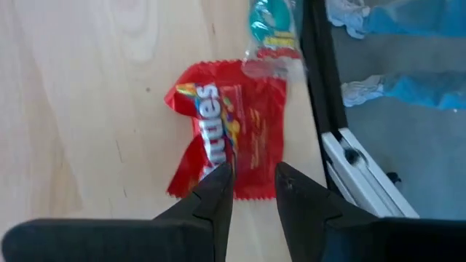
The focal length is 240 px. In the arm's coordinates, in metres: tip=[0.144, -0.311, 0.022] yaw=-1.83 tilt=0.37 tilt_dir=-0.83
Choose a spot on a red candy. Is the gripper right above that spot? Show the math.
Red candy: pixel (232, 127)
Where the gripper would land: (245, 166)
Gap right in the picture ≈ -0.008 m
Gap up in the picture ≈ 0.022 m
Picture right, in the arm's axes = (cos(yaw), sin(yaw)) = (cos(-1.83), sin(-1.83)) = (-0.256, -0.967)
Picture up, in the arm's axes = (-sin(yaw), cos(yaw)) = (0.967, -0.256)
Move = gap right * picture right + gap up * picture up = -0.008 * (-0.256, -0.967) + 0.022 * (0.967, -0.256) = (0.023, 0.002) m
Target = tip + move = (0.144, -0.311) + (0.023, 0.002) = (0.167, -0.309) m
Distance to move = sqrt(0.023^2 + 0.002^2) = 0.023 m
Lined up (within 0.02 m)? 0.023 >= 0.02, so no
